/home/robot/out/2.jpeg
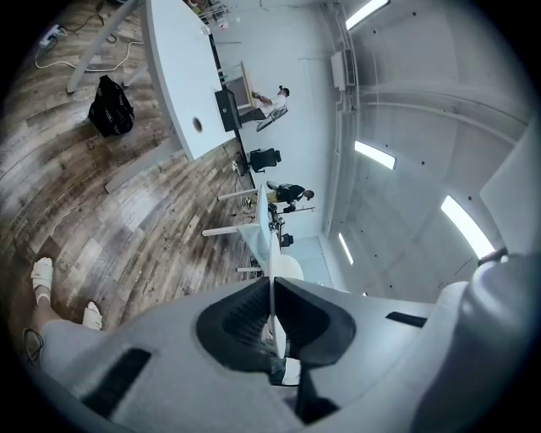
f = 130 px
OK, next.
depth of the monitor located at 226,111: 55 cm.
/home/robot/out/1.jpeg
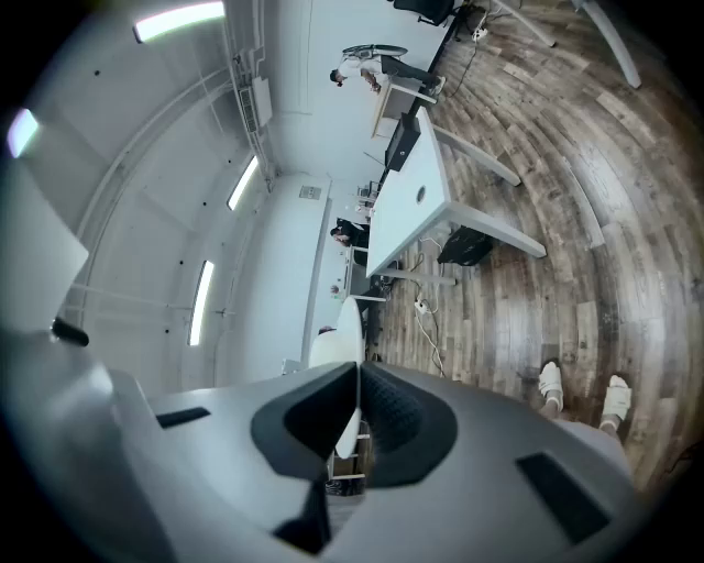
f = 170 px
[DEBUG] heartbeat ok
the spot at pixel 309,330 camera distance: 321 cm.
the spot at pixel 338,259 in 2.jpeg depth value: 459 cm.
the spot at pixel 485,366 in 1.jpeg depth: 82 cm.
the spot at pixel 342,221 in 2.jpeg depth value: 389 cm.
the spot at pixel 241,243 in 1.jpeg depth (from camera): 293 cm.
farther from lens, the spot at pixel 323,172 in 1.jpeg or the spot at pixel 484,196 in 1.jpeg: The spot at pixel 323,172 in 1.jpeg.
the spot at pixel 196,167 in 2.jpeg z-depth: 141 cm.
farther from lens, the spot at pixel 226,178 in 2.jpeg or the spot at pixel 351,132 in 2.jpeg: The spot at pixel 351,132 in 2.jpeg.
